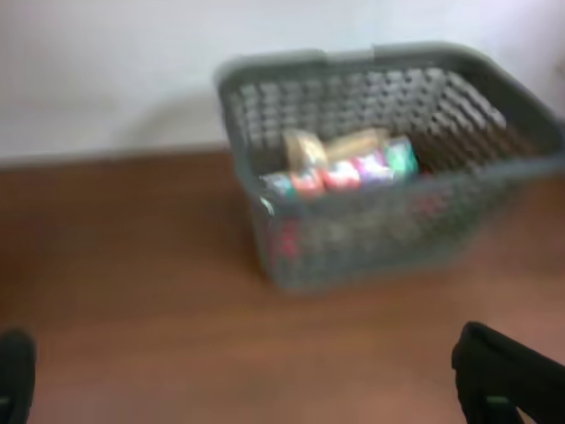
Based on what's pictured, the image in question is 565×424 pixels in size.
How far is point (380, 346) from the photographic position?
0.584 m

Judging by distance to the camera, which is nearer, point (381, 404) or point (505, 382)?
point (505, 382)

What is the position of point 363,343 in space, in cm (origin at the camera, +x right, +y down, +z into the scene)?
(12.1, 19.9, 58.6)

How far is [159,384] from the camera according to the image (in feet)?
1.716

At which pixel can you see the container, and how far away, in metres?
[356,226], 0.497 metres

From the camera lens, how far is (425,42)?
785mm

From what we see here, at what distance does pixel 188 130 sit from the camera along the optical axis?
0.832 metres

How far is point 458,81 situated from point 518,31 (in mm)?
285

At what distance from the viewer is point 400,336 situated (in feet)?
1.962

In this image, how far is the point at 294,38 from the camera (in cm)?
72.3

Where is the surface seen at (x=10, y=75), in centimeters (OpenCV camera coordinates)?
(-49.7, -24.8, 66.4)

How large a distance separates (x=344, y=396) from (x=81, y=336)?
0.396 m

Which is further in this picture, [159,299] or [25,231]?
[25,231]

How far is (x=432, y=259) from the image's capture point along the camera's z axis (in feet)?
2.231

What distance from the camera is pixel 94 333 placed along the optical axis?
1.843ft

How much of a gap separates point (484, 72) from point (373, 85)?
16.7cm

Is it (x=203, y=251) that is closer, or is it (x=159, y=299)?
(x=159, y=299)

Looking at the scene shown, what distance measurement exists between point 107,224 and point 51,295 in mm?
158
